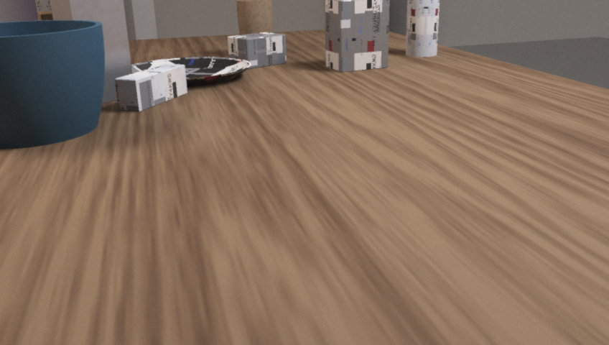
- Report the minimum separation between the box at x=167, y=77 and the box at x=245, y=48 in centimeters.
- 15cm
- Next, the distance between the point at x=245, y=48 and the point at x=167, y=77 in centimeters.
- 18cm
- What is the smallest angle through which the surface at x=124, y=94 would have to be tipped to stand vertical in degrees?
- 0°
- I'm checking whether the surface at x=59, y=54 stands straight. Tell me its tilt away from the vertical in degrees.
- 4°
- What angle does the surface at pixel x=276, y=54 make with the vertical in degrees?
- 0°
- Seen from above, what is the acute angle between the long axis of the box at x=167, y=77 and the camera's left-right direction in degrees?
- 69°
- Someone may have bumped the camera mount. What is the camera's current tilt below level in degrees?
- 20°
